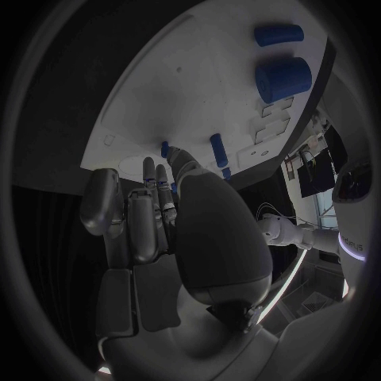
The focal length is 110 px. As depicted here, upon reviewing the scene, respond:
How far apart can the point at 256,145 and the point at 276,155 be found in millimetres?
178

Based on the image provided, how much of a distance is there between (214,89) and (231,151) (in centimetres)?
14.8

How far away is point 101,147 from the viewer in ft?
0.368

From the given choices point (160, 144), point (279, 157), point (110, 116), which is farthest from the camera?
point (279, 157)

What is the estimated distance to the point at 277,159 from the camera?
13.53 inches

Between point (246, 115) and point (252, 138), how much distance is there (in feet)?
0.152

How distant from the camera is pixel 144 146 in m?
0.126

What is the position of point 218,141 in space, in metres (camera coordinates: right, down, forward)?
(0.043, -0.054, 0.139)

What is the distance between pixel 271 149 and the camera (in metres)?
0.237

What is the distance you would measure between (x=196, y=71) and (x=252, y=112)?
4.08 inches

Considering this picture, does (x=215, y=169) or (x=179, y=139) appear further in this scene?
(x=215, y=169)

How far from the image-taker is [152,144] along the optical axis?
0.128 metres

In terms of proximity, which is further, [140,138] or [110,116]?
[140,138]

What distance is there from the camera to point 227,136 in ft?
0.510

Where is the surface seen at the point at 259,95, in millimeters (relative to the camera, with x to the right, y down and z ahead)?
(94, -99, 100)

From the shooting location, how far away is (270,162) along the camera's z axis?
34.8 centimetres

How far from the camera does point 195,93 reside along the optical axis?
0.084m
